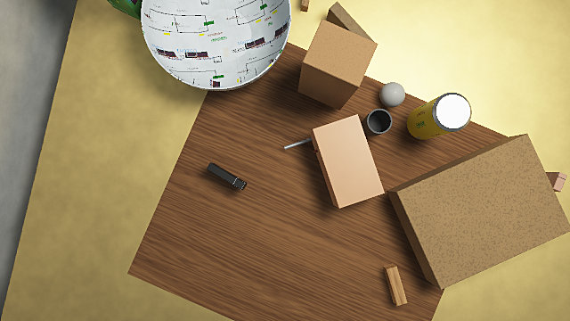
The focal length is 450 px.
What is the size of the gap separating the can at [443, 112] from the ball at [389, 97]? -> About 0.02 m
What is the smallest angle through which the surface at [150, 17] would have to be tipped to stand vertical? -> About 15 degrees
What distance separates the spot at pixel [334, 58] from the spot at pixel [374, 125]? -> About 0.21 m
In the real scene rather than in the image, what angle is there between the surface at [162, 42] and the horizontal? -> About 59 degrees
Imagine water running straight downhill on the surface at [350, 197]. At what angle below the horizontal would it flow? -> About 0 degrees
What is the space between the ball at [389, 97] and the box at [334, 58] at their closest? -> About 0.05 m
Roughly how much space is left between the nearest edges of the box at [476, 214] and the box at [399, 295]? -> About 0.04 m
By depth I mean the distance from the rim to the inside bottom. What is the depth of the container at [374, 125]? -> About 0.05 m
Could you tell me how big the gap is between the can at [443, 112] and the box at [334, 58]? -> About 0.10 m
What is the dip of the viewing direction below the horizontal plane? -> About 88 degrees
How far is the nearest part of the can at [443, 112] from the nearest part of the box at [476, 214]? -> About 0.05 m
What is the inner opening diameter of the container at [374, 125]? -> About 0.03 m
